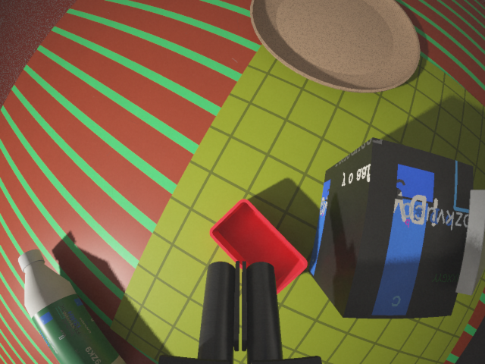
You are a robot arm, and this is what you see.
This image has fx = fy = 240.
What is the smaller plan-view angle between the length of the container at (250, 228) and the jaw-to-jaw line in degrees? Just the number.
46
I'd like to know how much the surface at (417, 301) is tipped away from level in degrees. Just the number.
0
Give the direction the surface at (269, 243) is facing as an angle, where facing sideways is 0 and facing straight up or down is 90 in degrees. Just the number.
90
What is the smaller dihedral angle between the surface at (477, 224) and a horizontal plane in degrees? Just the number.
54
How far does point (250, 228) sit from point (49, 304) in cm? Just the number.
20
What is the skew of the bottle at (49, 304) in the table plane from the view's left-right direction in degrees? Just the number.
52
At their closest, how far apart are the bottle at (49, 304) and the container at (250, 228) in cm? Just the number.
16
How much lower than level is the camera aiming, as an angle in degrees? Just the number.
81
